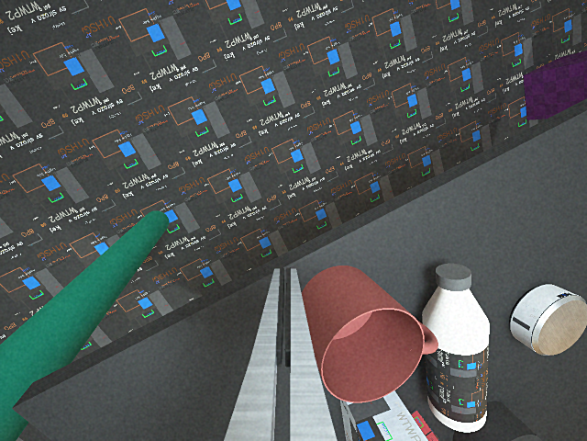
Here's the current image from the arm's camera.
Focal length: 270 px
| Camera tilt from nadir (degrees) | 21 deg |
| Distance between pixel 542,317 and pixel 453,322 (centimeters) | 15 centimetres |
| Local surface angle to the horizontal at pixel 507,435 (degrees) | 90 deg |
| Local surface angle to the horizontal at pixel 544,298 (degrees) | 90 deg |
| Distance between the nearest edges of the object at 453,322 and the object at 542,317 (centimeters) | 8 centimetres |
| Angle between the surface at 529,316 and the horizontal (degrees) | 90 deg |
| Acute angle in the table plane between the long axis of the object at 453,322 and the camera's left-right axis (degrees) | 78 deg |
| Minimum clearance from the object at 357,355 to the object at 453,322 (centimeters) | 1 centimetre |
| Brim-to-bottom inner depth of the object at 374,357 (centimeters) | 7 centimetres |
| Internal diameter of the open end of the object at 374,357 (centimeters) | 8 centimetres |
